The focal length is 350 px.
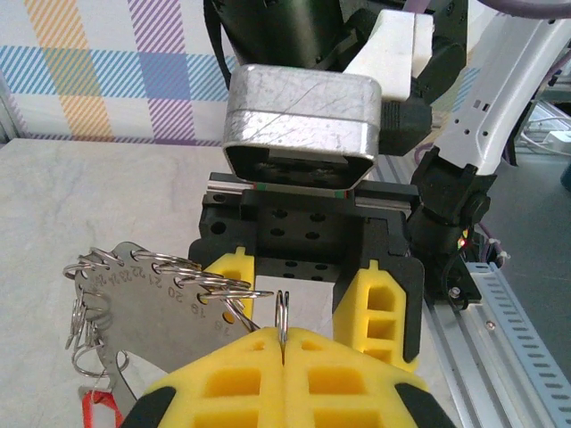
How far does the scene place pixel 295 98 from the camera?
0.289 ft

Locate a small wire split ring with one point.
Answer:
(283,308)

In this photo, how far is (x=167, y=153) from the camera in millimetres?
675

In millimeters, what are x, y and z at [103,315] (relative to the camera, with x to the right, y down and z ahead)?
(-67, 38, 132)

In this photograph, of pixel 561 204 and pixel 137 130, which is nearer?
pixel 561 204

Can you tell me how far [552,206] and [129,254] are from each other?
712 mm

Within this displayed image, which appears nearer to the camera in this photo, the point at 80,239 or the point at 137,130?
the point at 80,239

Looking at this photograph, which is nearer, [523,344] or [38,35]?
[523,344]

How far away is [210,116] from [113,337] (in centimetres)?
64.0

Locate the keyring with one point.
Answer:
(153, 299)

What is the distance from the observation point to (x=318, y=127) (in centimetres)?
8.8

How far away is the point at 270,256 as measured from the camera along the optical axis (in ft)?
0.571

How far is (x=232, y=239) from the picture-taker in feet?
0.462

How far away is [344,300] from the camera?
146mm

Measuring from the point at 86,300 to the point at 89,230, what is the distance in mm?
421

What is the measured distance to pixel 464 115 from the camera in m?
0.384

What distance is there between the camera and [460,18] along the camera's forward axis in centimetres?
20.0

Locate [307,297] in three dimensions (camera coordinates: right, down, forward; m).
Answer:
(0.033, 0.101, 0.431)

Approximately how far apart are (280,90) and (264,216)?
6.8cm
